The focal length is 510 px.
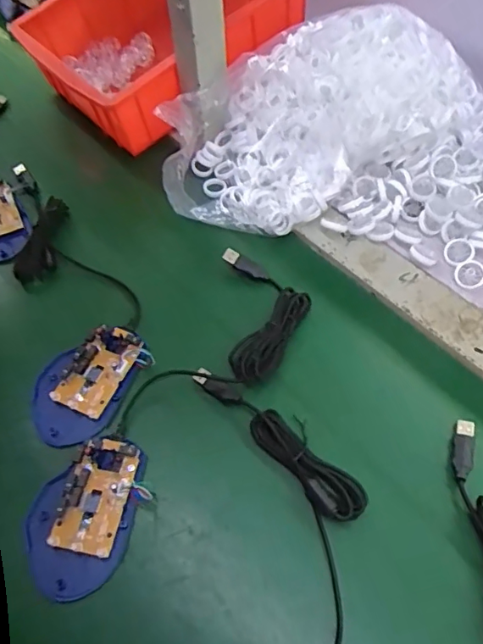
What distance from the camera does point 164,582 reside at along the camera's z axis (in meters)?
0.35

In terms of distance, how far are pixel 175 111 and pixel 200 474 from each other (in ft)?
1.21

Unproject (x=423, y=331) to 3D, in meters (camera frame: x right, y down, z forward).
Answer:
(0.161, 0.009, 0.450)

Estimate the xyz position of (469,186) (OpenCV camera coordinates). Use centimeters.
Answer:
(22.5, -13.3, 50.1)

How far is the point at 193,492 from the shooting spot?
38.2 centimetres

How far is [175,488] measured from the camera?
38.4 cm

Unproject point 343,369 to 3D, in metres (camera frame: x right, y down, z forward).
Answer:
(0.087, 0.040, 0.434)

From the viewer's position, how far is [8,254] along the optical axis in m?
0.52

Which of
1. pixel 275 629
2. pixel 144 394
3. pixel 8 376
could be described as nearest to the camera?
pixel 275 629

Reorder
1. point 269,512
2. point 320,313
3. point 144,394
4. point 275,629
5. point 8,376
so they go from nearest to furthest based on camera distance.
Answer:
1. point 275,629
2. point 269,512
3. point 144,394
4. point 320,313
5. point 8,376

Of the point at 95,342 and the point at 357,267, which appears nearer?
the point at 95,342

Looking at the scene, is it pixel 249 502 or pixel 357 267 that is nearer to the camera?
pixel 249 502

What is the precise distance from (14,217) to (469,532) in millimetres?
509

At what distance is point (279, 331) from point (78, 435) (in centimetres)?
18.5

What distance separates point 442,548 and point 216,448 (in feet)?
0.58

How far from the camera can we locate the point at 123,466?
381 mm

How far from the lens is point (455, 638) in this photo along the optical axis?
1.065 ft

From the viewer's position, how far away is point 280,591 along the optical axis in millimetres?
345

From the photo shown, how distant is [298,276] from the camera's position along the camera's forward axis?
490 millimetres

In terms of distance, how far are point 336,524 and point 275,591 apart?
0.203 feet

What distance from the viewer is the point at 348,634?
328 millimetres

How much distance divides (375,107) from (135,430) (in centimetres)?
37.8
